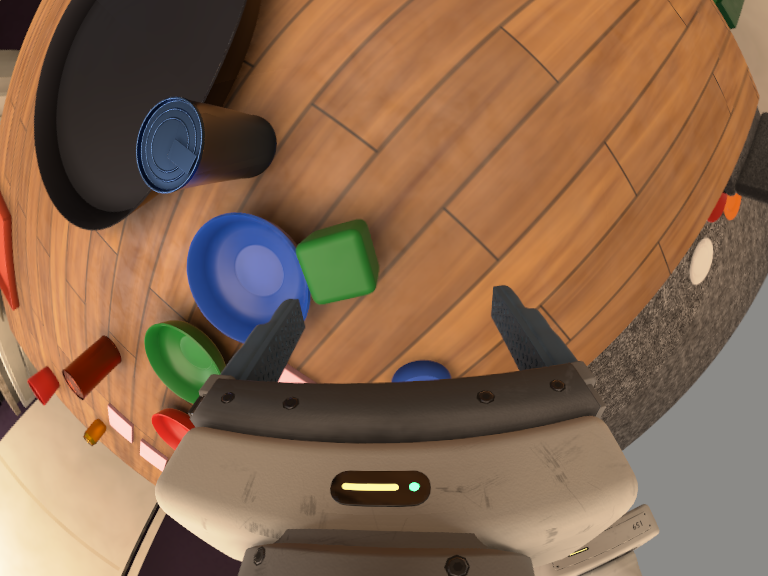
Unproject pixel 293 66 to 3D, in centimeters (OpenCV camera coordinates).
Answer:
(-8.6, -21.0, 20.9)

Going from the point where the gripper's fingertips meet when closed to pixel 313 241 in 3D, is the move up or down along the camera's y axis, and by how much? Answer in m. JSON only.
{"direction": "up", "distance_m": 0.049}

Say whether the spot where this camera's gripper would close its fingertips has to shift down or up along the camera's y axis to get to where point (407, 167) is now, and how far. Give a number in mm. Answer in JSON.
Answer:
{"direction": "up", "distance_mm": 121}

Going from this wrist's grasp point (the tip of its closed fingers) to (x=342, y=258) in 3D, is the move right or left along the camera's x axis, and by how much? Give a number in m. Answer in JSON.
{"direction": "left", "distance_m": 0.039}

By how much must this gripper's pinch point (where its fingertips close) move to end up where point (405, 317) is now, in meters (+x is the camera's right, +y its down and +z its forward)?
(0.016, 0.020, 0.147)

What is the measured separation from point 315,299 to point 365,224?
3.16 inches

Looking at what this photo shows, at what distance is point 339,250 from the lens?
22.3cm

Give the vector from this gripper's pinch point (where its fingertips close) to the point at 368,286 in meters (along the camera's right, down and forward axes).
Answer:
(-0.019, -0.013, 0.072)

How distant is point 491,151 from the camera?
236mm

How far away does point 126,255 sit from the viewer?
295 millimetres

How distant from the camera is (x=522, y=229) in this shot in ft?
0.868

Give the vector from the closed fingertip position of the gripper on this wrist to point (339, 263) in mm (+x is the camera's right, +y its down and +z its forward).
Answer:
(-42, -31, 64)

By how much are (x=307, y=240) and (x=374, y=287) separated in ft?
0.222

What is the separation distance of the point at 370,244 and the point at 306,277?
6.4cm

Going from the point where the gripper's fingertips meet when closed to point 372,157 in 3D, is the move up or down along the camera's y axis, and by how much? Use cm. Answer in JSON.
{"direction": "up", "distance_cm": 13.0}

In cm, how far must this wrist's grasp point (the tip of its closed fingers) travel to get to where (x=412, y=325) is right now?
15.6

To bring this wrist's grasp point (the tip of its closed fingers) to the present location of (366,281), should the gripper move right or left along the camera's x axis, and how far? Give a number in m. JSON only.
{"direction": "left", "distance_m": 0.021}

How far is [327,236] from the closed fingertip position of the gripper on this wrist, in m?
0.095

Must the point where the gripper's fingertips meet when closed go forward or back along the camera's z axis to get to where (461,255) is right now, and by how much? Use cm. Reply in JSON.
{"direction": "forward", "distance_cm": 11.6}

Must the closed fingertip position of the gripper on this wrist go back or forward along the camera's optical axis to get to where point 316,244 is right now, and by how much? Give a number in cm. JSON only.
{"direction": "forward", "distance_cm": 5.9}
